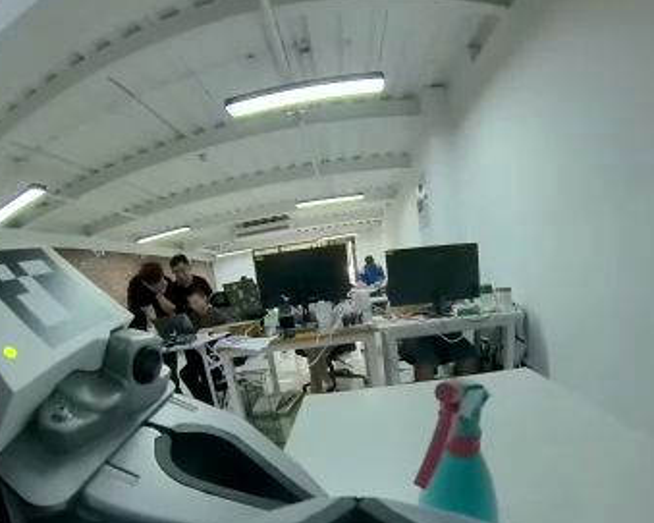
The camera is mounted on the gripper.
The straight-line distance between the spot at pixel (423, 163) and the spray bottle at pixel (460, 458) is 314 cm.
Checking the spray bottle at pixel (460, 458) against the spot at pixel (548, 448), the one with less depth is the spray bottle at pixel (460, 458).
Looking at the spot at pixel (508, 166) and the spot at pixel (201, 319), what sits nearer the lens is the spot at pixel (508, 166).
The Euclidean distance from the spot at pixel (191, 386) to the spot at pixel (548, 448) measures 272 cm.
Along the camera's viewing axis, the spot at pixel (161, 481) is 9 cm out.
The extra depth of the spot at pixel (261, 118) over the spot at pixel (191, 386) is 58 cm.
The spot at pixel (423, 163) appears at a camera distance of 294 cm.
